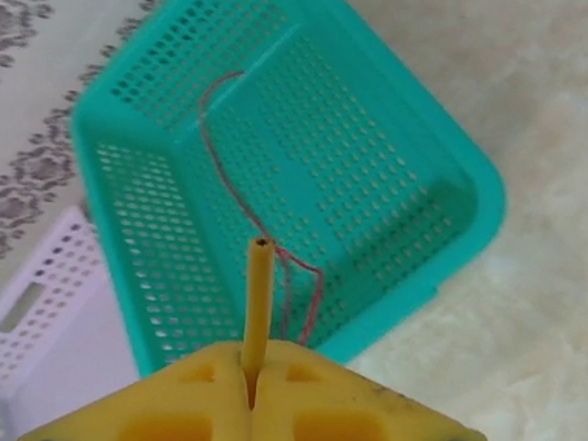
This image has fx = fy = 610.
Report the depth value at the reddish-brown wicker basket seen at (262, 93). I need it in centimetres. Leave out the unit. reddish-brown wicker basket not found
